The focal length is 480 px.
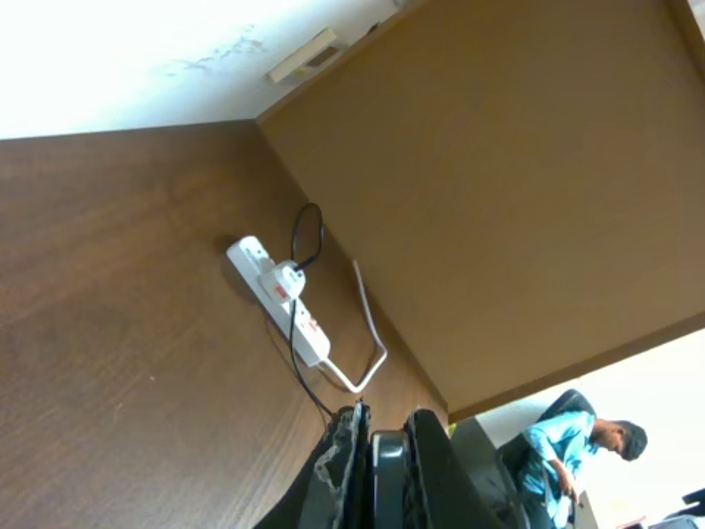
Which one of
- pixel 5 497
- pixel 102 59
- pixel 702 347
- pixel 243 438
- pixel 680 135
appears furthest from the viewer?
pixel 702 347

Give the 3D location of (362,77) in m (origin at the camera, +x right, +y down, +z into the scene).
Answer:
(0.021, -0.370, 0.945)

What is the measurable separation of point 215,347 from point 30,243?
205 millimetres

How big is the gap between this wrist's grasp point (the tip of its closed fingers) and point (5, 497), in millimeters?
333

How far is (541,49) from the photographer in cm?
85.0

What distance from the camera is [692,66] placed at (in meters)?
0.80

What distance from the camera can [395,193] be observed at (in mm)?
1002

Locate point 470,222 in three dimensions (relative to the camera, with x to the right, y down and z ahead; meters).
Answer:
(0.249, -0.087, 0.982)

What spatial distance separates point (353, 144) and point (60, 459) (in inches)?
30.47

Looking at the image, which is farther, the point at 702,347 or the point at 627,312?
the point at 702,347

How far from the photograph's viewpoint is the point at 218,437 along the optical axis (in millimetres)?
486

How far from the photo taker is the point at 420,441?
76 millimetres

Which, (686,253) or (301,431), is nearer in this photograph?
(301,431)

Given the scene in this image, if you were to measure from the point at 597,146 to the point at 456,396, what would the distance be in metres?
0.64

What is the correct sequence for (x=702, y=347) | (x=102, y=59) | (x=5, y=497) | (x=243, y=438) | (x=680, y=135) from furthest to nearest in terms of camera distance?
(x=702, y=347) → (x=680, y=135) → (x=243, y=438) → (x=102, y=59) → (x=5, y=497)

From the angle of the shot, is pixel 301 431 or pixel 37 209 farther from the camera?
pixel 301 431

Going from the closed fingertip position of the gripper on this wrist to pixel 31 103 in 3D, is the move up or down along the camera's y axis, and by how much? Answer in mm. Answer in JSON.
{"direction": "up", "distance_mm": 169}

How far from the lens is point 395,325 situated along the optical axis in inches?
43.42

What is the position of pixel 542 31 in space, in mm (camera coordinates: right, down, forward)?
(349, -426, 841)

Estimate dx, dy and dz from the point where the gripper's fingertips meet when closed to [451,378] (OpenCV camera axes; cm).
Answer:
(22.9, 23.6, 102.0)

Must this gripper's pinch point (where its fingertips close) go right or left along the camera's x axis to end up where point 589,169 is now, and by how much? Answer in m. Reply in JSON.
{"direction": "right", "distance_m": 0.456}

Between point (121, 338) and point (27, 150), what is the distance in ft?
0.65

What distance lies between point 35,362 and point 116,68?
0.876 ft

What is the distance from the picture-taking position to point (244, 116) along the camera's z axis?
94.6 cm

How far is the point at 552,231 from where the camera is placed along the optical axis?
3.100ft

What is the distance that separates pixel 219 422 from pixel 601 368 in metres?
0.84

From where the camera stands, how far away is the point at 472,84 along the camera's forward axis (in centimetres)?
89.8
